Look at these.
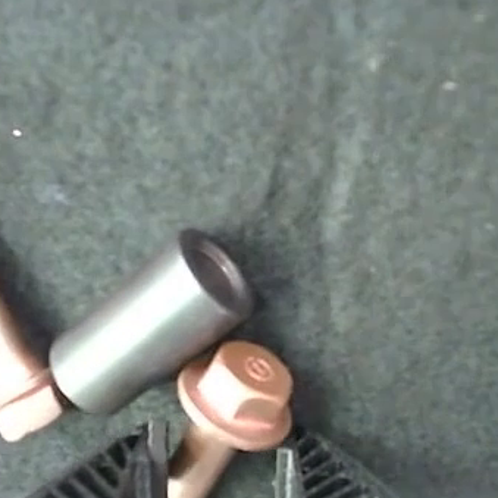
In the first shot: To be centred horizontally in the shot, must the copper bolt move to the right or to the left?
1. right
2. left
1.

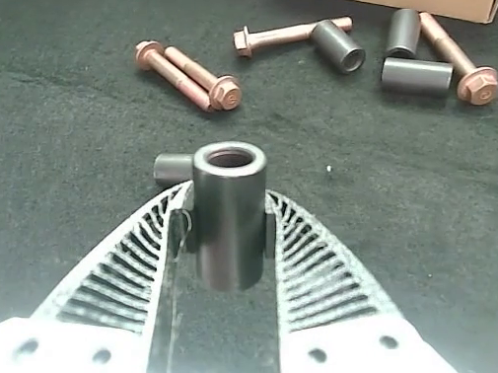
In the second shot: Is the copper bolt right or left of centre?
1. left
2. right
2.

